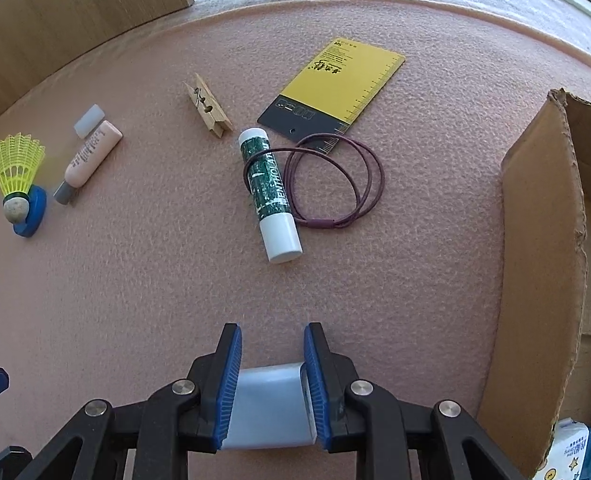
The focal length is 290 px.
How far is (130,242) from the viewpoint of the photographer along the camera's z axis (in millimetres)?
159

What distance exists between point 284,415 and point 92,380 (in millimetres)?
136

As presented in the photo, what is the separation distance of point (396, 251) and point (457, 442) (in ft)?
0.296

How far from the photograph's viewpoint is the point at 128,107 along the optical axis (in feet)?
0.639

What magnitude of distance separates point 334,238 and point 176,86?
0.546 feet

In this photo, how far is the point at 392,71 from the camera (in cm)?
15.5

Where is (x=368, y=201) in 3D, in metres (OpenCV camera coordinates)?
(0.035, -0.019, 0.139)

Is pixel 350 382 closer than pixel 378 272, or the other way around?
pixel 350 382

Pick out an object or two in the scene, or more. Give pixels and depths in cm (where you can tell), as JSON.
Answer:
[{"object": "green tube", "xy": [270, 193], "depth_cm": 13.2}, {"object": "box", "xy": [545, 212]}, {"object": "yellow ruler card", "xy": [336, 84], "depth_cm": 15.8}, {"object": "wooden clothespin", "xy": [209, 107], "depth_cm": 16.1}, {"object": "pale blue plug adapter", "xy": [270, 406], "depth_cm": 10.2}, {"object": "purple hair band", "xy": [336, 183]}]

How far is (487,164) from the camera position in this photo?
0.431ft

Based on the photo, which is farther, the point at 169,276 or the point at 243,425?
the point at 169,276

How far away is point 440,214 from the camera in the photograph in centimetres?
13.0

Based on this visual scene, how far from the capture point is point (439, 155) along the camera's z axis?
0.451 feet

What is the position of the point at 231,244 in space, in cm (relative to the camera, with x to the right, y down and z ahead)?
(-3.2, 0.2, 14.5)

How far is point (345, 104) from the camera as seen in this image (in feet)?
0.501

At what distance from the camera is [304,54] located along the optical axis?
6.78 inches

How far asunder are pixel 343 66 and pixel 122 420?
0.207 m

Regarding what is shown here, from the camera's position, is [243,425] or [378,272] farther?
[378,272]
